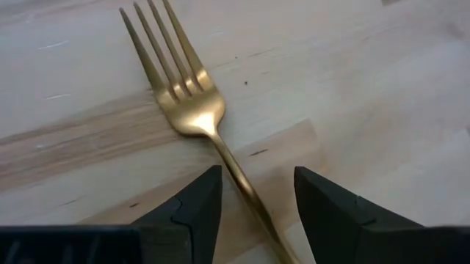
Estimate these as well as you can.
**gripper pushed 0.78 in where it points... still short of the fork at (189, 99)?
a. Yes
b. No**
b.

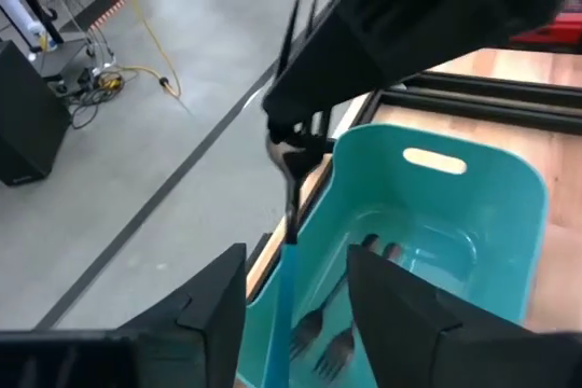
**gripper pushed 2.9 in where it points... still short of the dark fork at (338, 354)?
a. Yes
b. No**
a.

